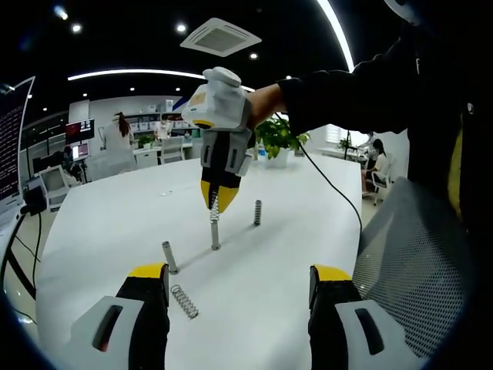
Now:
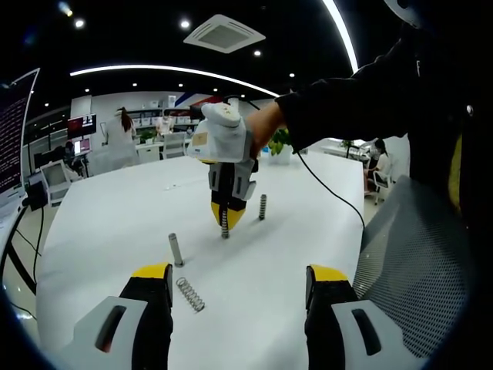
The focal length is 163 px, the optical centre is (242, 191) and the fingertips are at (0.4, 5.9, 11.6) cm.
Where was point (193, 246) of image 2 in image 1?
[188, 253]
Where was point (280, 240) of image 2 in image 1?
[276, 246]
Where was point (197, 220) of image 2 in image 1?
[192, 227]
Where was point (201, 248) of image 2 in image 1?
[196, 255]
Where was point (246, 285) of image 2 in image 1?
[241, 292]
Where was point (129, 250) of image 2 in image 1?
[125, 257]
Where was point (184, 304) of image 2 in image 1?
[178, 310]
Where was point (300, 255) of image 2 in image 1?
[297, 259]
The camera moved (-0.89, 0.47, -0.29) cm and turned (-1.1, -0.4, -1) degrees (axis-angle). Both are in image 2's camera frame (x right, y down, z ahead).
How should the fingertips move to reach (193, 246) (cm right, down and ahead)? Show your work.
In image 1: (188, 253)
Lens distortion: small
Corrected for the turn = (188, 253) rotated by (1.1, 0.4, 1) degrees = (189, 248)
Shift in x = 189 - 193 = -4 px, too small to triangulate
Depth by eye ≈ 27.3 cm
Right of the camera ≈ -8.8 cm
Down from the camera ≈ 9.8 cm
From the fingertips = (right, down, depth) - fingertips = (-8.8, 9.8, 27.3) - (0.4, 5.9, 11.6) = (-9.2, 3.9, 15.7) cm
Would the fingertips close on that exact spot? no
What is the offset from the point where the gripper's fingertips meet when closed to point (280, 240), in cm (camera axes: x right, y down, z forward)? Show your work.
In image 1: (276, 246)
Lens distortion: small
Corrected for the turn = (276, 246) rotated by (1.1, 0.4, 1) degrees = (276, 243)
Shift in x = 276 - 280 = -4 px, too small to triangulate
Depth by eye ≈ 29.6 cm
Right of the camera ≈ 7.3 cm
Down from the camera ≈ 9.4 cm
From the fingertips = (right, down, depth) - fingertips = (7.3, 9.4, 29.6) - (0.4, 5.9, 11.6) = (6.9, 3.5, 18.0) cm
Would the fingertips close on that exact spot? no
